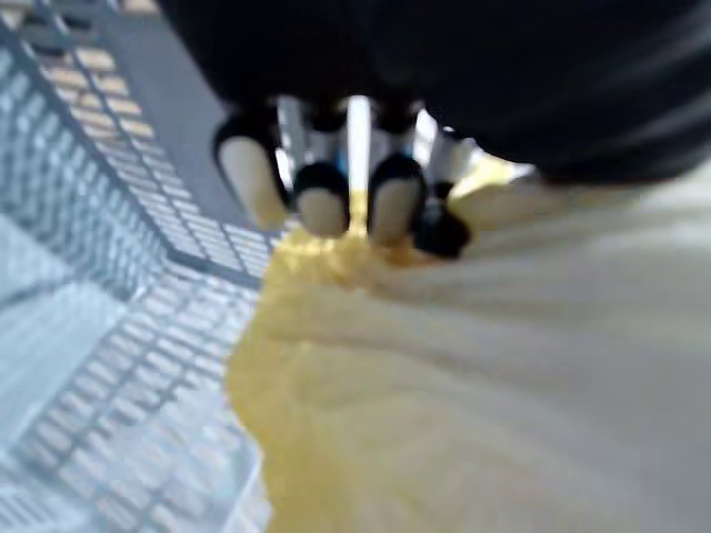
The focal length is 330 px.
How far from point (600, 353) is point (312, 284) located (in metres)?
0.099

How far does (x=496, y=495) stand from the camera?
0.060 meters

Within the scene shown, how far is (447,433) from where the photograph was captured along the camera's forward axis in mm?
68

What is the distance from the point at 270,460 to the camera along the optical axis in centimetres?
10.5

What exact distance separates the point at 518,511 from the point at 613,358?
0.109ft

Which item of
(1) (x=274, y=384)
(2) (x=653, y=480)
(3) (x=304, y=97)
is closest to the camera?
(2) (x=653, y=480)

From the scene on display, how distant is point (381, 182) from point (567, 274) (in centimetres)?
5.0

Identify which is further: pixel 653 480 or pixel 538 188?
pixel 538 188

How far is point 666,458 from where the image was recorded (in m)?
0.050

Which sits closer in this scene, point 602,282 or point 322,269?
point 602,282

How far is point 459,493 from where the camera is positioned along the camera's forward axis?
0.064 m

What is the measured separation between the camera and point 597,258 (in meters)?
0.071

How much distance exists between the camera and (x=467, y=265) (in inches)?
3.70

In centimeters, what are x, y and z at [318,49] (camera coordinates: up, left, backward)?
(4.2, 0.9, -6.3)

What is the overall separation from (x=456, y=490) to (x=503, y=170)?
5.48 inches

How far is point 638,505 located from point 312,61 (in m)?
0.093

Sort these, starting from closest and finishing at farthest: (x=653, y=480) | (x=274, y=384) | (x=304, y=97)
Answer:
(x=653, y=480) → (x=304, y=97) → (x=274, y=384)

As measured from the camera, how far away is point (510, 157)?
7.2 centimetres

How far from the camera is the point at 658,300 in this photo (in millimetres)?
63

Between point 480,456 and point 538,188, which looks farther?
point 538,188

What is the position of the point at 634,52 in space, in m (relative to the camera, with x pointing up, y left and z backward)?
(0.030, -0.036, -0.044)

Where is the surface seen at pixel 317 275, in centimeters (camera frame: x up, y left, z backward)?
(0.0, 2.0, -13.9)
